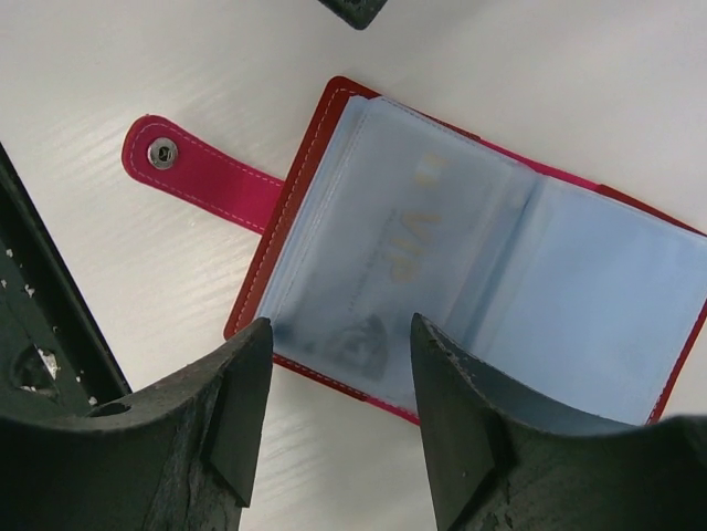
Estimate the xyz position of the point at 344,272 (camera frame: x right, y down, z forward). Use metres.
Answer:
(-0.003, 0.001, 0.151)

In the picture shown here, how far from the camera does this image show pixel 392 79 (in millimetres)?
157

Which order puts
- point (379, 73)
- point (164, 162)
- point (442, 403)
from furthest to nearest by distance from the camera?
point (379, 73), point (164, 162), point (442, 403)

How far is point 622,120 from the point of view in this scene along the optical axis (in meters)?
0.156

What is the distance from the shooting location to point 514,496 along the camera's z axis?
0.062 metres

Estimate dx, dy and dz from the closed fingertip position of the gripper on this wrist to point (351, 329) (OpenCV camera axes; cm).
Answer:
(0.3, 0.1, 0.4)

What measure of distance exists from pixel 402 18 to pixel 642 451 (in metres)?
0.159

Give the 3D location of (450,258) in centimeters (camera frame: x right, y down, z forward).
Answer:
(3.4, -0.4, 15.0)

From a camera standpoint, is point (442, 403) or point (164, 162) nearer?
point (442, 403)

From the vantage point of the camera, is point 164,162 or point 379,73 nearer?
point 164,162

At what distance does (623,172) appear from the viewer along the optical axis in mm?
157

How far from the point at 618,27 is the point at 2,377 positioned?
10.31 inches

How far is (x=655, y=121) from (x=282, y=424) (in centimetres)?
17.7

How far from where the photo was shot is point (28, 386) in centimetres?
16.2

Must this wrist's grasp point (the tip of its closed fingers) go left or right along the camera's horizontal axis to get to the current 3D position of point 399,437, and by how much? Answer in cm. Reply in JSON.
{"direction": "right", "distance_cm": 2.1}

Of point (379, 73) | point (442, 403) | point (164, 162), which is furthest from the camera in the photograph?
point (379, 73)

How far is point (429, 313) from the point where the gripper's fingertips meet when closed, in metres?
0.031

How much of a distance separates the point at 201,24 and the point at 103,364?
13.3 centimetres

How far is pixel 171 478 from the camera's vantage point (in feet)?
0.208

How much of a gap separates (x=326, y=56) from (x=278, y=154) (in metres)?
0.039

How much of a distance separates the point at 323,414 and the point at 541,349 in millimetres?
83

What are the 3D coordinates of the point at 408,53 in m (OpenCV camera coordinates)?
(0.020, -0.078, 0.156)

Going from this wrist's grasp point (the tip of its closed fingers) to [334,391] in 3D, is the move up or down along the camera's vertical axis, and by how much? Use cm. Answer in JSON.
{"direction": "down", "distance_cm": 2.5}

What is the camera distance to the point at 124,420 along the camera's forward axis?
66mm

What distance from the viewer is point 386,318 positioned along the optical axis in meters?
0.152

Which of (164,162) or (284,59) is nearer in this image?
(164,162)

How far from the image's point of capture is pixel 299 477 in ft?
0.538
